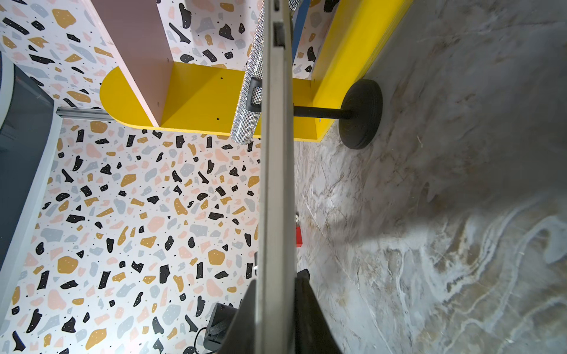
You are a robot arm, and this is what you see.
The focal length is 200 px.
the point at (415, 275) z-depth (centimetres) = 23.6
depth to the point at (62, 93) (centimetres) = 74.2
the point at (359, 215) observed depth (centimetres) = 35.5
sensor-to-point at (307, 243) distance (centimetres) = 62.5
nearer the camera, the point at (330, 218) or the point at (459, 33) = point at (459, 33)
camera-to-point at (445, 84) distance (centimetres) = 21.0
